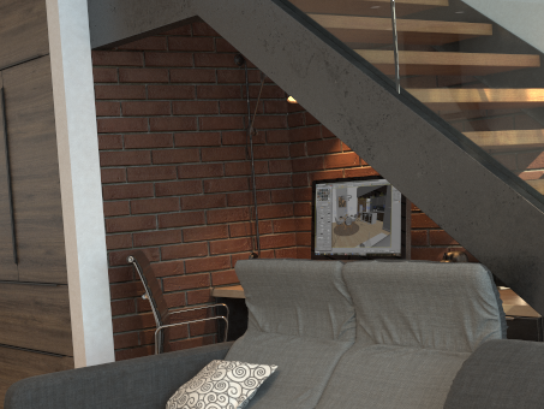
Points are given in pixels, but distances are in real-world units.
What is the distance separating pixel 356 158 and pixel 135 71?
122cm

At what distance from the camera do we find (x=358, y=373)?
3.51 metres

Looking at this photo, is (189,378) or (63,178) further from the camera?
(63,178)

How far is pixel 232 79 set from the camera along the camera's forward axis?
580 cm

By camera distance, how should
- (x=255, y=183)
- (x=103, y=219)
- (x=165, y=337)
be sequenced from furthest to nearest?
(x=255, y=183) > (x=103, y=219) > (x=165, y=337)

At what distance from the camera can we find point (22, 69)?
5569 mm

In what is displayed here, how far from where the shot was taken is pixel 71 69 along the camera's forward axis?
206 inches

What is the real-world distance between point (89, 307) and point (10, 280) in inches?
35.5

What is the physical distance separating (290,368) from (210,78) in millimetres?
2339

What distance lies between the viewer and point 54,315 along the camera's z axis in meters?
5.46

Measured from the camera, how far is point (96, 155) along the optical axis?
529 centimetres

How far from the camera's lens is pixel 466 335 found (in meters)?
3.25

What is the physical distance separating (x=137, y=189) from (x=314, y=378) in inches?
81.5

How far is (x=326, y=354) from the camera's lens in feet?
12.1

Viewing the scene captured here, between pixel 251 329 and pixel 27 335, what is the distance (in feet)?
6.69

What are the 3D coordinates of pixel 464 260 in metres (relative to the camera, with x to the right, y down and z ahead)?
(0.87, 0.25, 4.84)

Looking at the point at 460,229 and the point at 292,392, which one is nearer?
the point at 460,229

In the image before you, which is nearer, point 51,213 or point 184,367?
point 184,367

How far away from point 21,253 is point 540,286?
11.0 ft

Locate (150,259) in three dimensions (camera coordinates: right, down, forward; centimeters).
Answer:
(-62, 28, 545)

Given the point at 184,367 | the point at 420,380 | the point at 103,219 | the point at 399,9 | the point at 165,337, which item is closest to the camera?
the point at 420,380

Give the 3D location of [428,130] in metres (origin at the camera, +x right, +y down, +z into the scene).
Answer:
(0.51, -0.24, 3.49)

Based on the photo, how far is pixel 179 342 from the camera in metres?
5.54
